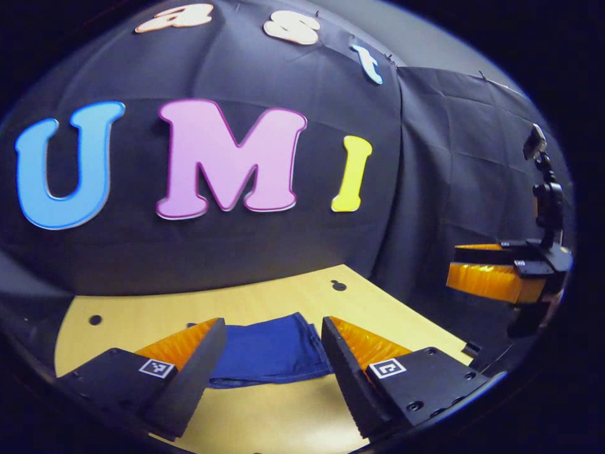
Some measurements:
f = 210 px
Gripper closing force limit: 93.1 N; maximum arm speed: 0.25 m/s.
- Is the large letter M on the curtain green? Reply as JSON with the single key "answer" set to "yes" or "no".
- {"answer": "no"}
- does the point at (269,350) exceed 8 inches in distance from the camera
(yes/no)
- yes
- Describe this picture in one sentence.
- A robot gripper with orange-lined fingers reaches toward a folded dark blue cloth item on a light wooden table, with large colorful letters on a black curtain behind it and another gripper off to the right.
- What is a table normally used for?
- It is used as a flat surface for placing things or working on.
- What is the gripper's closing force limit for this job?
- 93.1 N
